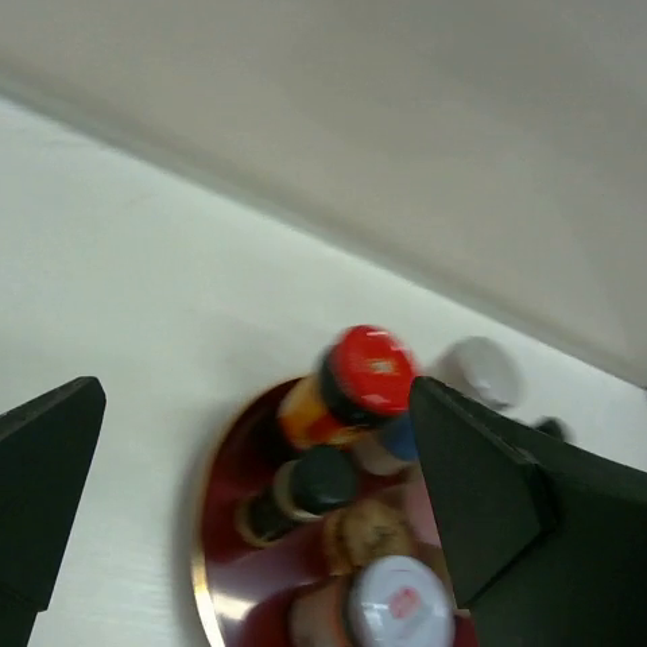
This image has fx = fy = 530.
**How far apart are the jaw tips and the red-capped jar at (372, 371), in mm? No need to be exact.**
The red-capped jar at (372, 371) sits 204 mm from the gripper's fingertips.

